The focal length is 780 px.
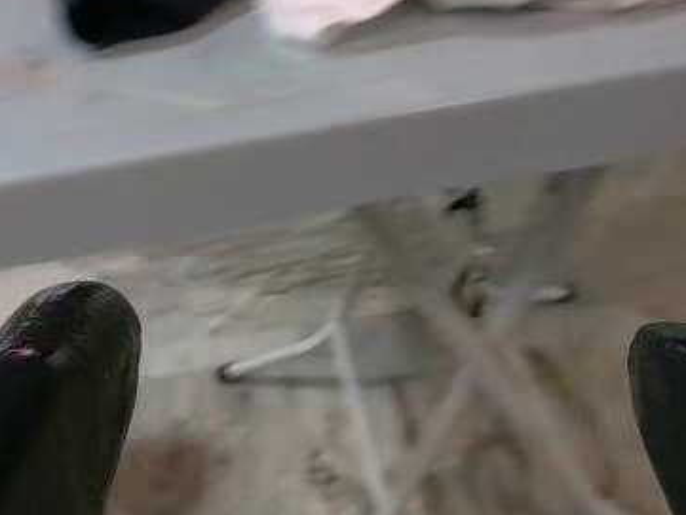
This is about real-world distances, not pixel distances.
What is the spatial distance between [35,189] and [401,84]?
151mm

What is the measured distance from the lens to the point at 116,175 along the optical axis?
0.983ft

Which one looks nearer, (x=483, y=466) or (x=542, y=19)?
(x=542, y=19)

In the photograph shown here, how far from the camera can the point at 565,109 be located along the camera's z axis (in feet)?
1.024

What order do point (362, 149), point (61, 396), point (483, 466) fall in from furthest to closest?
point (483, 466) > point (362, 149) > point (61, 396)

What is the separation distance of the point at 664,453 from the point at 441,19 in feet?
1.010

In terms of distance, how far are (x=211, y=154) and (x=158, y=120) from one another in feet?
0.112

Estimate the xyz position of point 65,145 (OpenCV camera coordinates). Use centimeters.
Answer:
(-11.1, -4.4, 30.8)

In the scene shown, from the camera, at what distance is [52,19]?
1.399 ft

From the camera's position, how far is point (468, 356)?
692 mm

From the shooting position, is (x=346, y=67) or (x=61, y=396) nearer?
(x=61, y=396)

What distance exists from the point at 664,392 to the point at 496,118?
0.756 ft

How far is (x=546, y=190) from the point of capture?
0.672m

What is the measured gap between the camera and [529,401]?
73.5cm

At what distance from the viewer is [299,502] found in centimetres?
103.9

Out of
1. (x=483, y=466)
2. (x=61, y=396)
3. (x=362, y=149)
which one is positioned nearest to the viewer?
(x=61, y=396)

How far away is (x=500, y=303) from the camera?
0.719m

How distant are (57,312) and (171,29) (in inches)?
13.58

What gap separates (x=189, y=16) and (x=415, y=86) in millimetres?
152

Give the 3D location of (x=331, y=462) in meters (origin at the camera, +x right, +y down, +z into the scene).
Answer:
(-0.017, 0.294, 1.093)

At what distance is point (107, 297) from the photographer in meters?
0.095

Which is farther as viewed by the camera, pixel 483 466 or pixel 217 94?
pixel 483 466

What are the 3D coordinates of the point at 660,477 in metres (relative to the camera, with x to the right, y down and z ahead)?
(0.039, 0.027, 0.094)
